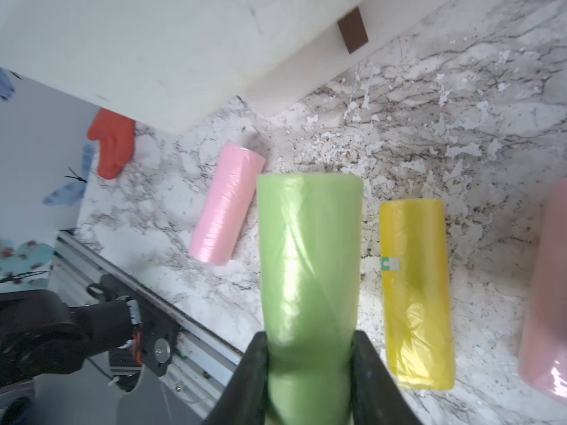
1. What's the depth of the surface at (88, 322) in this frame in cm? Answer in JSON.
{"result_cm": 32.1}
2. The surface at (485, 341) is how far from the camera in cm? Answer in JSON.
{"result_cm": 17.9}
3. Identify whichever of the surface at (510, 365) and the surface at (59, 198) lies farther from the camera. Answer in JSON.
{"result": "surface at (59, 198)"}
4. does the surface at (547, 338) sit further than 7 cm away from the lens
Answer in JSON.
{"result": true}
